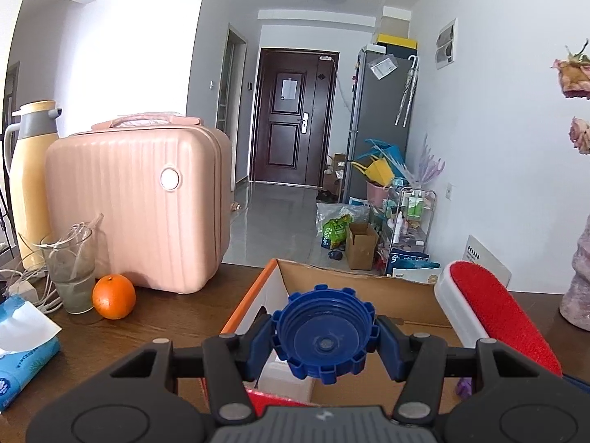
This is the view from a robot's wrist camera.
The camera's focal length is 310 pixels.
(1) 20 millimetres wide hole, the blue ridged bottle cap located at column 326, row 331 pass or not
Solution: No
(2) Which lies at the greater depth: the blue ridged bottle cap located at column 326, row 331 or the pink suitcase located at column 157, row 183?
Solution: The pink suitcase
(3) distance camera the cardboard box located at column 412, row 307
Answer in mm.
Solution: Approx. 412 millimetres
